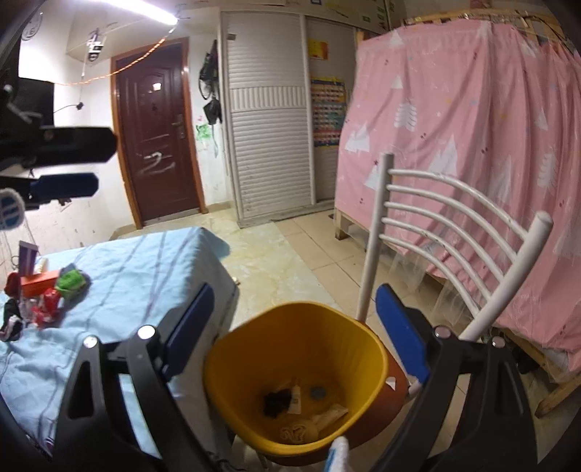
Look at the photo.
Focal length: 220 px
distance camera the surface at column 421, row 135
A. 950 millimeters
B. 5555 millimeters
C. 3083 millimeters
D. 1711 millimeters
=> A. 950 millimeters
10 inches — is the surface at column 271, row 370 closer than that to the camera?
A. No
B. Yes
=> A. No
